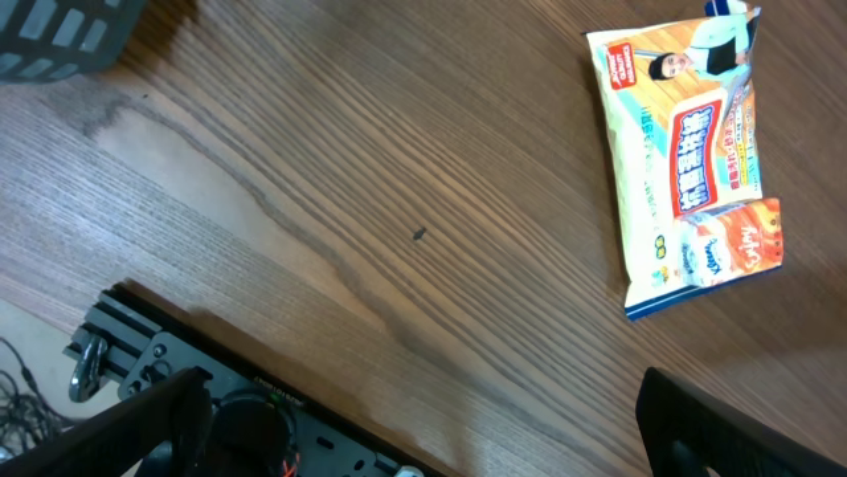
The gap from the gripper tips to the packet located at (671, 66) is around 30 centimetres.
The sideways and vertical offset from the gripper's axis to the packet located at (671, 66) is 17 centimetres right and 5 centimetres up.
